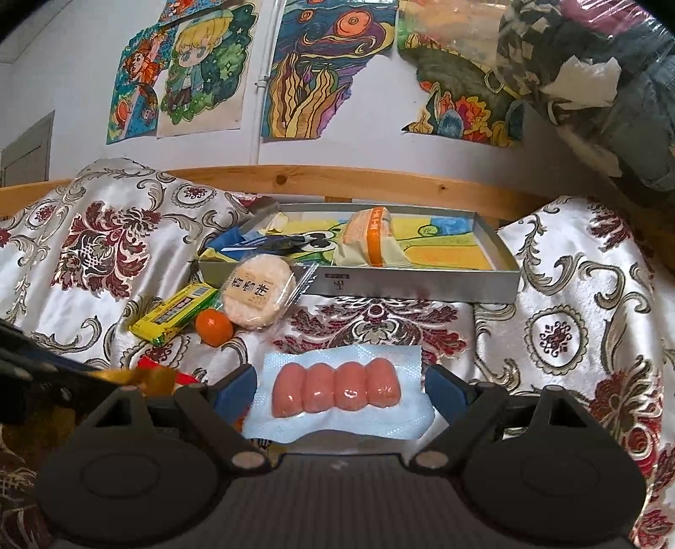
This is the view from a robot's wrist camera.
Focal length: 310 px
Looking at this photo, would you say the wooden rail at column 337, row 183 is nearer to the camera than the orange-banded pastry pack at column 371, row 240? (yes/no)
No
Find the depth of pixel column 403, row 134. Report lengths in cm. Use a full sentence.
Along the camera's viewing axis, pixel column 403, row 134 is 52.7 centimetres out.
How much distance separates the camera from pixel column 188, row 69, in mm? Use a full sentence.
Relative to the camera, pixel column 188, row 69 sits at a depth of 557 millimetres.
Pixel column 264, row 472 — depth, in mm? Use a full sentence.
The distance from the camera to pixel column 264, row 472 is 53 millimetres.
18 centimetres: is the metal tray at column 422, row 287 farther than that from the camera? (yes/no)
Yes
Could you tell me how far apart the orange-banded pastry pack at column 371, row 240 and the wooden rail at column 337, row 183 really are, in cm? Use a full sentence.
As the crow flies, the orange-banded pastry pack at column 371, row 240 to the wooden rail at column 337, row 183 is 25.0 centimetres.
